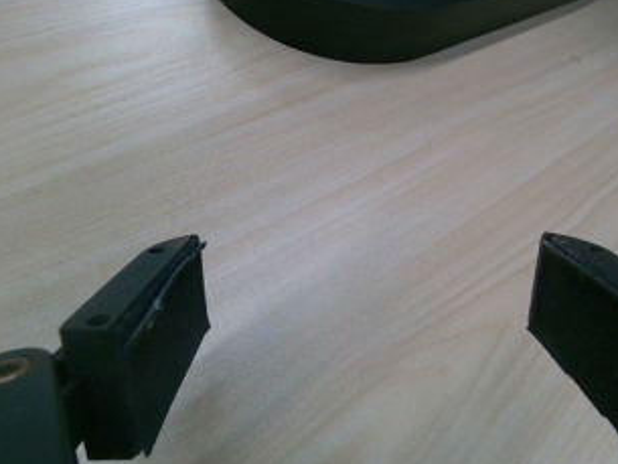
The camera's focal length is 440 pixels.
Which one is closer to the lens, the spot at pixel (398, 173) or the spot at pixel (33, 161), in this image? The spot at pixel (33, 161).
How far away from the viewer does the spot at pixel (57, 187) sit? Give it in inches. 5.9 inches.
Please tell me the depth of the spot at pixel (523, 258) as seen from the camera. Give it in inches. 6.6 inches.
How far from the camera would you say the spot at pixel (152, 57) is? Give it in inches. 7.3 inches.
what is distance between the spot at pixel (264, 280) and the spot at pixel (398, 173)
Give it in inches. 2.9 inches.
Let me know the depth of the spot at pixel (313, 369). Give it in inches. 5.2 inches.
In this photo, does the spot at pixel (264, 280) lie less than 2.8 inches from the point the shot was taken from? Write 1 for yes and 0 for no. 0
Estimate the distance that separates the spot at pixel (523, 258) and the spot at pixel (57, 187). Give it in inches. 6.7 inches.
